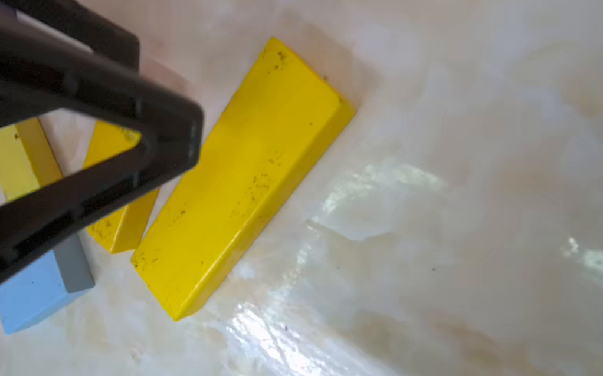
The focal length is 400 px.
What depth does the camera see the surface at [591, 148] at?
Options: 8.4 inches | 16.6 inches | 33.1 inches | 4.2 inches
4.2 inches

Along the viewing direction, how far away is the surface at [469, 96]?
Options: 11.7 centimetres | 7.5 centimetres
11.7 centimetres

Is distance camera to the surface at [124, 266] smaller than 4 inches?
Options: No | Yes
No

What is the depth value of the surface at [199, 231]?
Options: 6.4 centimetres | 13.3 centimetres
13.3 centimetres

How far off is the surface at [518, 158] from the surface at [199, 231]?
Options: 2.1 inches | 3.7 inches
3.7 inches

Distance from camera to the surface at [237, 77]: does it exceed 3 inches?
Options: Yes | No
Yes

